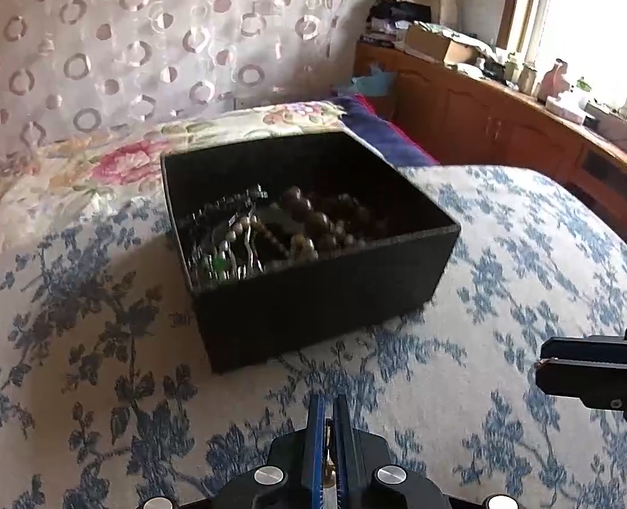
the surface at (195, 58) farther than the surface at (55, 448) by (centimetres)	155.4
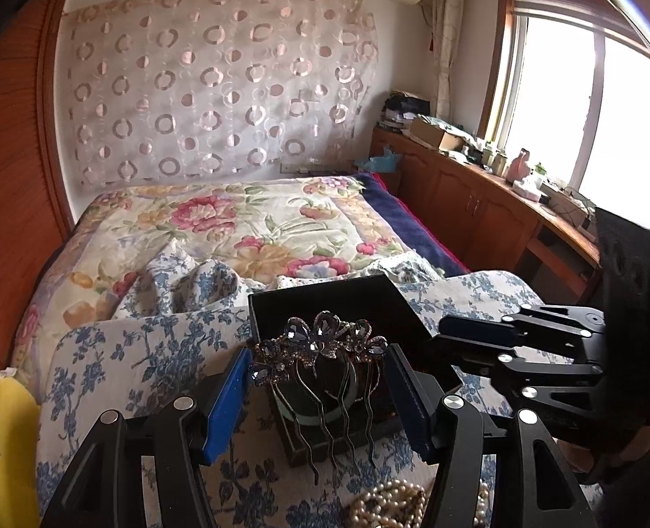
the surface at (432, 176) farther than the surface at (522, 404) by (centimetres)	150.4
